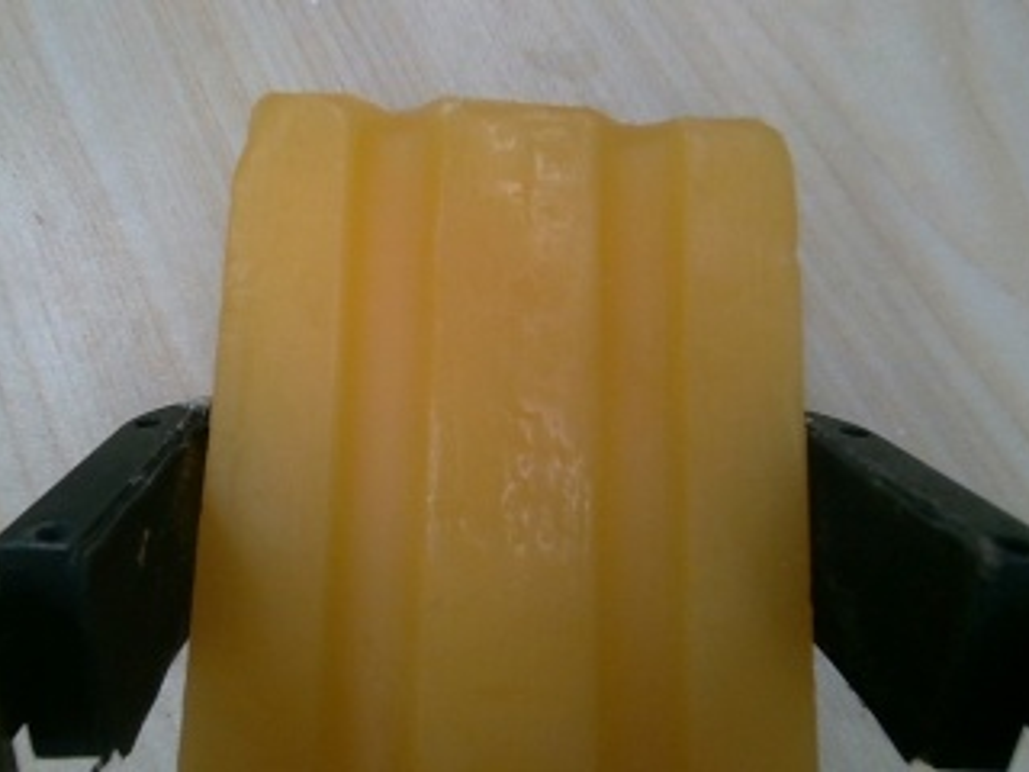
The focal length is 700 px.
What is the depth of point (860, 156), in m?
0.12
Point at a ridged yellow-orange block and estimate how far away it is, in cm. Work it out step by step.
Pixel: (500, 577)
Edge pixels: (213, 434), (802, 434)
Span in the image = 802 - 213 = 589 px
Actual span ~ 6.3 cm
Distance = focal length * actual span / span in the image = 700 * 6.3 / 589 = 7.5 cm
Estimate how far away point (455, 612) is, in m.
0.07
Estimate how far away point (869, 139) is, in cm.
11.9
